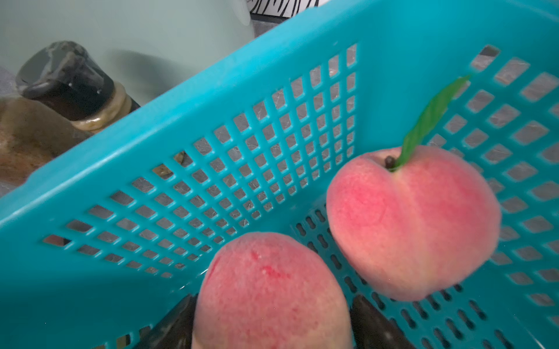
**Question:** the 3d offset from hand to the teal basket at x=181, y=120 in hand frame
**Answer:** 3.9 cm to the left, then 7.0 cm up, then 1.8 cm forward

**Question:** How far are the tips of the gripper jaws from the pink peach?
**Answer:** around 2.5 cm

